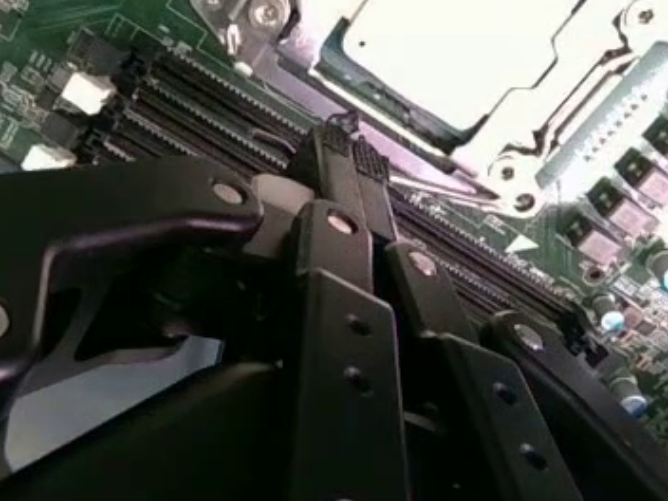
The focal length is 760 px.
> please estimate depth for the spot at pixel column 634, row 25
roughly 16.7 cm
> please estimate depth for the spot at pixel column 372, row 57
roughly 16.7 cm
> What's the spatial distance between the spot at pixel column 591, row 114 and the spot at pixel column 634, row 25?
roughly 2.4 cm
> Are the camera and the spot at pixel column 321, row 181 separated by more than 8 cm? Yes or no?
yes
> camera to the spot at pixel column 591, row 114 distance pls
roughly 18.4 cm
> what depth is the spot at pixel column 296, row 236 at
roughly 11.6 cm
